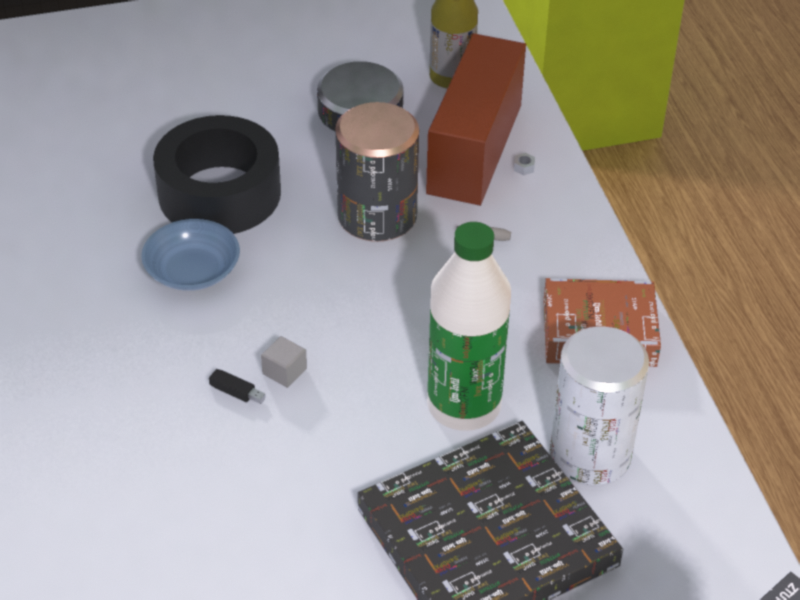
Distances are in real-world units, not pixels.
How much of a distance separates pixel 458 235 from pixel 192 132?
0.399 m

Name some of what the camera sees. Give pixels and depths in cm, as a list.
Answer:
- bowl (190, 254): 143.3 cm
- can (377, 171): 138.6 cm

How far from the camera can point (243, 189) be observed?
56.26 inches

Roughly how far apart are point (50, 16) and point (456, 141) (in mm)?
516

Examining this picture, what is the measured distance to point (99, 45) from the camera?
5.426 feet

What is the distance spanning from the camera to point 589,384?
1176 mm

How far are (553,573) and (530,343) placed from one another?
0.254m

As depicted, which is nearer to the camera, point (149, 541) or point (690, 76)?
point (149, 541)

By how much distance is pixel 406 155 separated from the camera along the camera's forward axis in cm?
138.6

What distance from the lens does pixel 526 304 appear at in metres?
1.399

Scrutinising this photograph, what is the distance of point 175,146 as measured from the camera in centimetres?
146.9

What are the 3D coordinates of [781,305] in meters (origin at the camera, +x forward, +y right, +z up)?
(2.507, 0.604, -0.009)

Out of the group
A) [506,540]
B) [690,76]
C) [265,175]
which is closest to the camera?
[506,540]

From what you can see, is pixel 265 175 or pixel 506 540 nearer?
pixel 506 540

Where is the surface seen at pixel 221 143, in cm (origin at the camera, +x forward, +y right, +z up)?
(150.1, -16.9, 14.8)

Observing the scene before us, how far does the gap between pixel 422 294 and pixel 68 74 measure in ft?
1.557

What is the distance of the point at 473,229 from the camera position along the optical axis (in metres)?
1.186

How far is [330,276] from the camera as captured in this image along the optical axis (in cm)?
142.1
